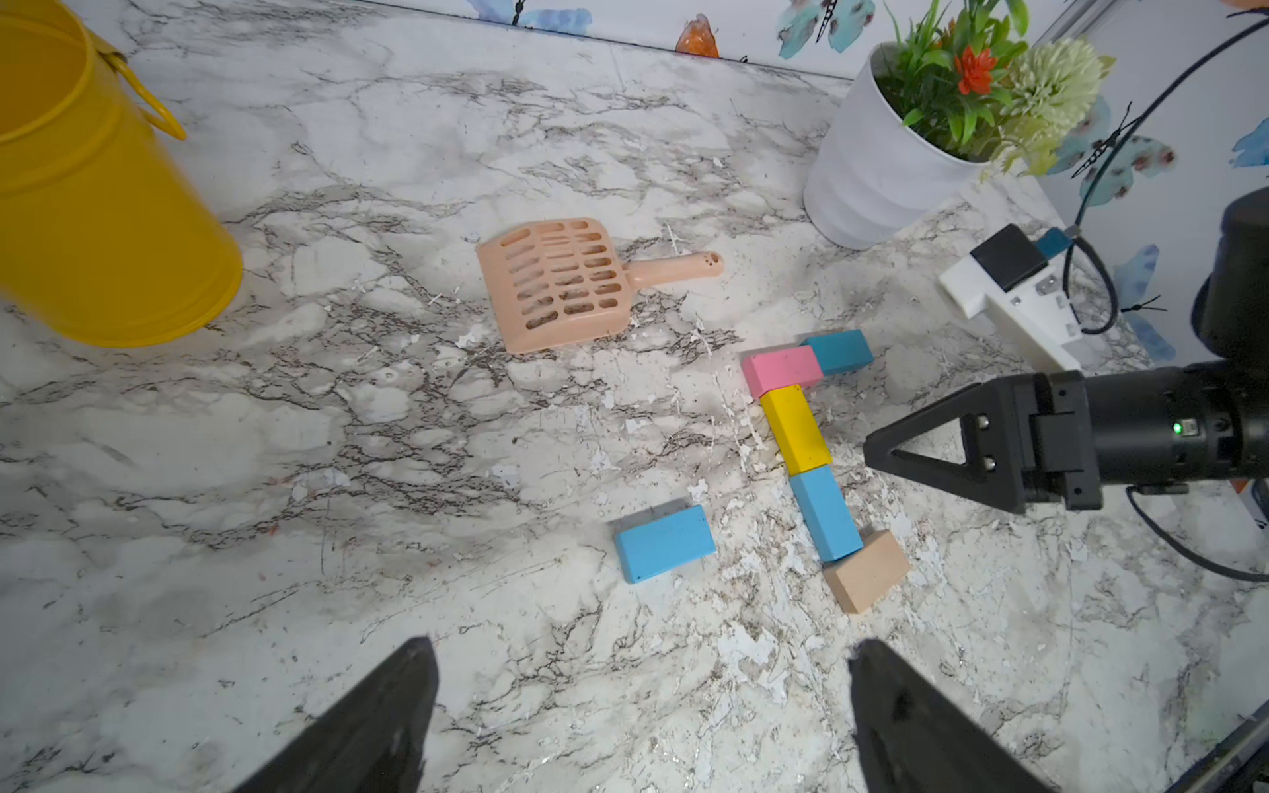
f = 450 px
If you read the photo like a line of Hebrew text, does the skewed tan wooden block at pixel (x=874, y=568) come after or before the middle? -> before
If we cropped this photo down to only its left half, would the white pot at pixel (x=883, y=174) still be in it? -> no
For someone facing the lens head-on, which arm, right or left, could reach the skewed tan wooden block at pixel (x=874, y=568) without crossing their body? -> left
